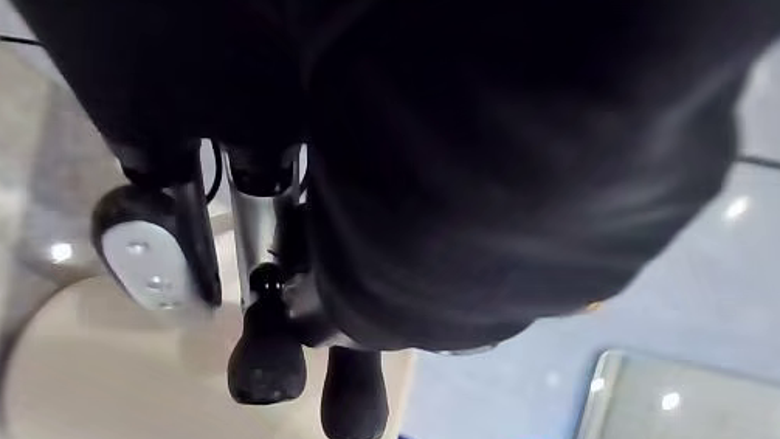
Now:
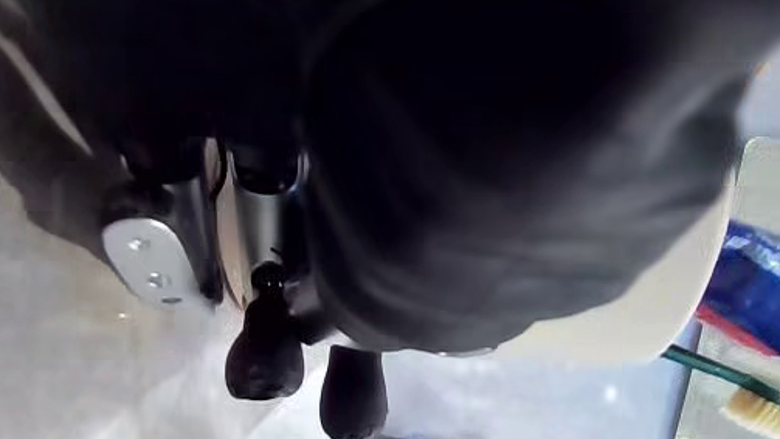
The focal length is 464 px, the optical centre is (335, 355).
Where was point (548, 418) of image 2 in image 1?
out of view
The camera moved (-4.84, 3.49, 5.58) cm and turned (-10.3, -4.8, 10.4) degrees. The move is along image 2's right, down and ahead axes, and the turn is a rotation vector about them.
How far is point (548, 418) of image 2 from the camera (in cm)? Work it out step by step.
In image 1: out of view, so can't triangulate
Depth ≈ 44.9 cm
